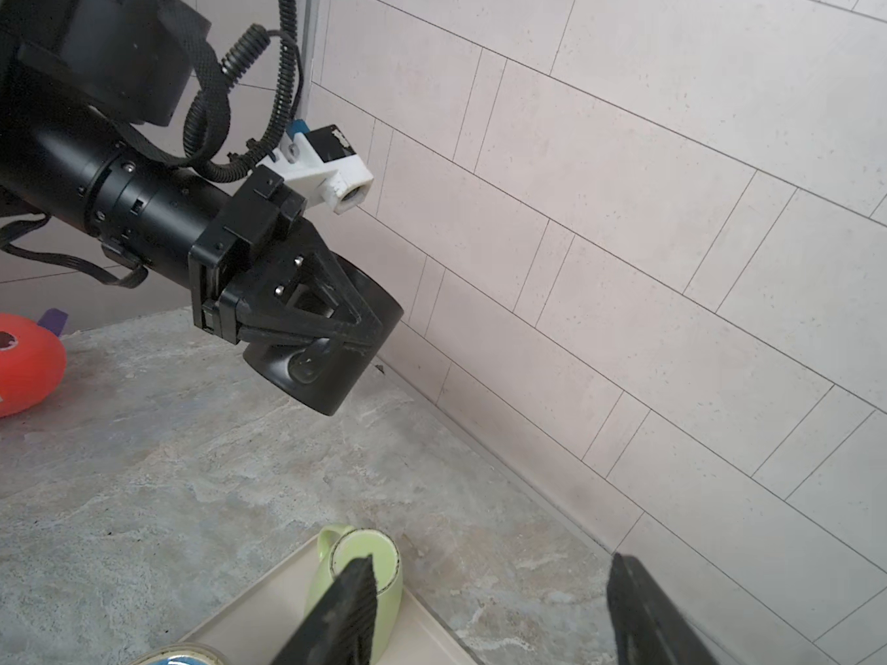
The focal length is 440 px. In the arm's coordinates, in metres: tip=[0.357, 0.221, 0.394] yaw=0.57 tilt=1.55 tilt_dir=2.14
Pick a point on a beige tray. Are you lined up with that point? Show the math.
Beige tray: pixel (428, 664)
Where the gripper would land if lowered vertically: below the picture
Error right in the picture ≈ 0.056 m
Error up in the picture ≈ 0.172 m
Picture right, in the arm's axes = (cos(yaw), sin(yaw)) = (cos(0.57), sin(0.57)) = (0.842, 0.540)
Picture up, in the arm's axes = (-sin(yaw), cos(yaw)) = (-0.540, 0.842)
Move = error right * picture right + error up * picture up = 0.056 * (0.842, 0.540) + 0.172 * (-0.540, 0.842) = (-0.046, 0.175) m
Goal = tip + move = (0.357, 0.221) + (-0.046, 0.175) = (0.311, 0.396) m
Distance to move = sqrt((-0.046)^2 + 0.175^2) = 0.181 m
Lined up (within 0.02 m)? 0.181 >= 0.02, so no
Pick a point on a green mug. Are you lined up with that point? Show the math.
Green mug: pixel (345, 544)
Where the gripper would land if lowered vertically: below the picture
Error right in the picture ≈ -0.048 m
Error up in the picture ≈ 0.190 m
Picture right, in the arm's axes = (cos(yaw), sin(yaw)) = (cos(0.57), sin(0.57)) = (0.842, 0.540)
Picture up, in the arm's axes = (-sin(yaw), cos(yaw)) = (-0.540, 0.842)
Move = error right * picture right + error up * picture up = -0.048 * (0.842, 0.540) + 0.190 * (-0.540, 0.842) = (-0.143, 0.134) m
Goal = tip + move = (0.357, 0.221) + (-0.143, 0.134) = (0.214, 0.355) m
Distance to move = sqrt((-0.143)^2 + 0.134^2) = 0.196 m
Lined up (within 0.02 m)? 0.196 >= 0.02, so no
